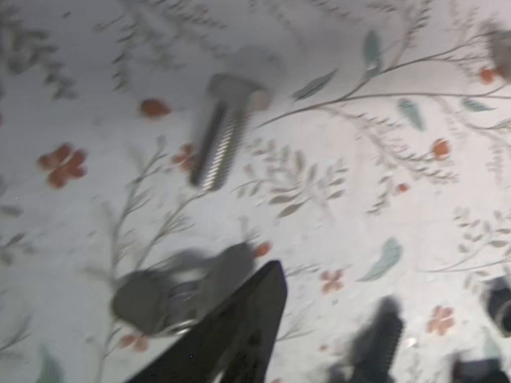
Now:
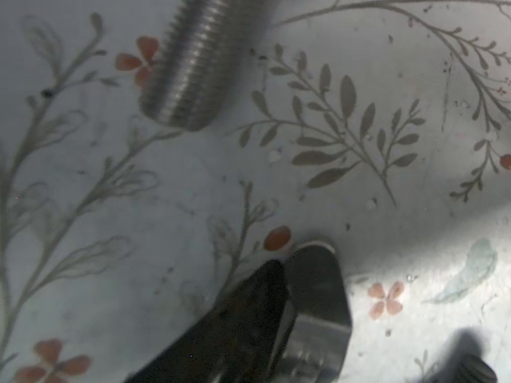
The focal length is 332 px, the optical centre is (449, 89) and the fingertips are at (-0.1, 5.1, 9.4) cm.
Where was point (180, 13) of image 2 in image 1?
[206, 132]
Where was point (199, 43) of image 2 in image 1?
[217, 146]
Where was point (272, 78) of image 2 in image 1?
[255, 157]
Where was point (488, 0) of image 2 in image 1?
[380, 94]
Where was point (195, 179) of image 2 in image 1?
[214, 218]
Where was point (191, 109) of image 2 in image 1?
[213, 180]
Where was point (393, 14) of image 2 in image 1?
[322, 111]
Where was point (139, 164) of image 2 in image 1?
[184, 214]
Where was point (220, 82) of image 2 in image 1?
[228, 164]
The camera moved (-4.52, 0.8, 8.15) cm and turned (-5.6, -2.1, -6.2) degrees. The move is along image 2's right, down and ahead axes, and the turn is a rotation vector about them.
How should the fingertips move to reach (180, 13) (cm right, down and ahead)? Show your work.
Match in image 1: (206, 132)
Lens distortion: small, but non-square pixels can throw off triangulation
Depth ~ 7.5 cm
Right of the camera = (x - centre x) * depth / focal length = (180 - 449) * 7.5 / 332 = -6.1 cm
Down from the camera = (y - centre y) * depth / focal length = (13 - 89) * 7.5 / 332 = -1.7 cm
Offset = (right, down, depth) - fingertips = (-6.1, -1.7, 7.5) - (-0.1, 5.1, 9.4) = (-6.0, -6.8, -1.9) cm
Is that point where the fingertips would close? no
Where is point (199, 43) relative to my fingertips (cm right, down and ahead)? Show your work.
Match in image 1: (217, 146)
Lens distortion: small, but non-square pixels can throw off triangulation
Depth ~ 7.5 cm
Right of the camera = (x - centre x) * depth / focal length = (199 - 449) * 7.5 / 332 = -5.6 cm
Down from the camera = (y - centre y) * depth / focal length = (43 - 89) * 7.5 / 332 = -1.0 cm
Offset = (right, down, depth) - fingertips = (-5.6, -1.0, 7.5) - (-0.1, 5.1, 9.4) = (-5.5, -6.1, -1.9) cm
Is that point where the fingertips would close? no
